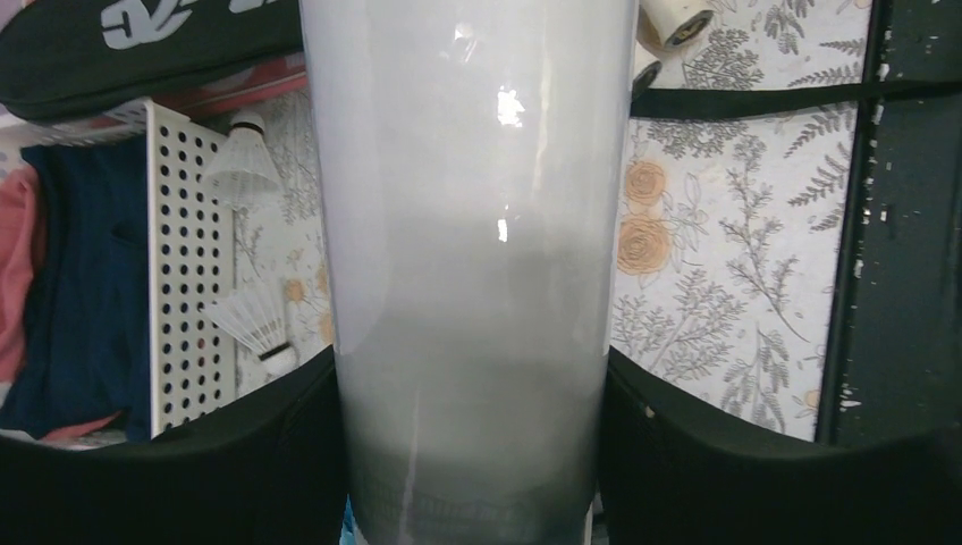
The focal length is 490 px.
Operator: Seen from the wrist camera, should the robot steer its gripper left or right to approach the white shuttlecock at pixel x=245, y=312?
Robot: Left
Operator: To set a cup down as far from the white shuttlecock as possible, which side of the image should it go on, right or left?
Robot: Right
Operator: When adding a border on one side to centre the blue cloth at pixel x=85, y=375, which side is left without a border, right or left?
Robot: Right
